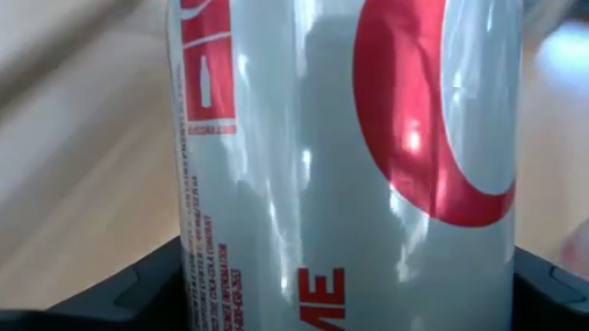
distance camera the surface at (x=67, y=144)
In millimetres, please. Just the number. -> 345
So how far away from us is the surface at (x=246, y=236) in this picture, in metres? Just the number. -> 0.058
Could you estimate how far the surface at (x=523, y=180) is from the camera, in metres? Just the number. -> 0.324
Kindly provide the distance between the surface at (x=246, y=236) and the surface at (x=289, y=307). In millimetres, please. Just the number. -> 13
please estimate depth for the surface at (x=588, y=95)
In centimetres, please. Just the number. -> 40.0
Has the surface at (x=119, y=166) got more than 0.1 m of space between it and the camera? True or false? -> True.
